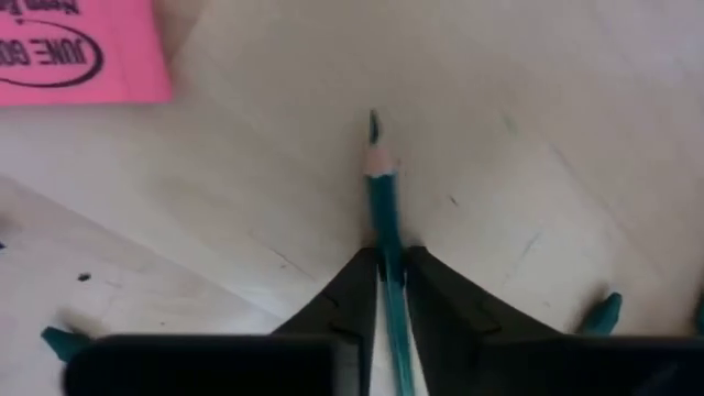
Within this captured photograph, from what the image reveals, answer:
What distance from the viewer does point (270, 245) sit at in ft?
0.29

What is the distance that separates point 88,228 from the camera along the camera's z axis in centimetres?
8.1

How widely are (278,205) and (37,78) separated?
0.163 feet

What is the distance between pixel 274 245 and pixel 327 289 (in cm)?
2.0

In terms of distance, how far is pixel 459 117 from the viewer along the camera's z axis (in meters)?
0.07

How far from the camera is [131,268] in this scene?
88 millimetres

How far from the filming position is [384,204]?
0.276 ft

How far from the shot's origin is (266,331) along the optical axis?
10.4 cm

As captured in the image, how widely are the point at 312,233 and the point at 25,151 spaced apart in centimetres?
6.1

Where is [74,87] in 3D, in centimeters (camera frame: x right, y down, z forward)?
(-5.2, -2.1, 6.5)

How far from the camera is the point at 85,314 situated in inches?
3.67

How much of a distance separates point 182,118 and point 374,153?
40 millimetres

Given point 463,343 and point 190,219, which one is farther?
point 190,219

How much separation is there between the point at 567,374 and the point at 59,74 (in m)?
0.09

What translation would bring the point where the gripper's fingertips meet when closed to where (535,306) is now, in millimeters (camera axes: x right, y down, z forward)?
(46, 15, 1)

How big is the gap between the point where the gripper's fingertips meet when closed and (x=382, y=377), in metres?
0.04

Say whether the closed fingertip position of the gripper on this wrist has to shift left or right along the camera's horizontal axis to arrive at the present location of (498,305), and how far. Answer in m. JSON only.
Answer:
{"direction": "right", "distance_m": 0.017}

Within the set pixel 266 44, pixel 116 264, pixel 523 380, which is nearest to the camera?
pixel 523 380

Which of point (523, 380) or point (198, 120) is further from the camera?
point (198, 120)

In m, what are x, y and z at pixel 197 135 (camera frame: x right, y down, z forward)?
(-0.032, -0.013, 0.073)

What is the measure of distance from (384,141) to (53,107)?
6.5 centimetres

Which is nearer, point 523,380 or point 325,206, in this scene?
point 523,380

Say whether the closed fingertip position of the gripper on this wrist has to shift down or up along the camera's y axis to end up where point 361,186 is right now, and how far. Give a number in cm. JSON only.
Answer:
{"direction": "up", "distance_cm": 2.2}

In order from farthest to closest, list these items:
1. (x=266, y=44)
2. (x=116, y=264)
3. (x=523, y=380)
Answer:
1. (x=116, y=264)
2. (x=266, y=44)
3. (x=523, y=380)

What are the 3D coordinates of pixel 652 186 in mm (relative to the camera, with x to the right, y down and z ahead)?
(78, -4, 91)

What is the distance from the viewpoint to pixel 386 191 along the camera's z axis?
0.08 m

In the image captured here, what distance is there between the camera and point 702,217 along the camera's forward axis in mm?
99
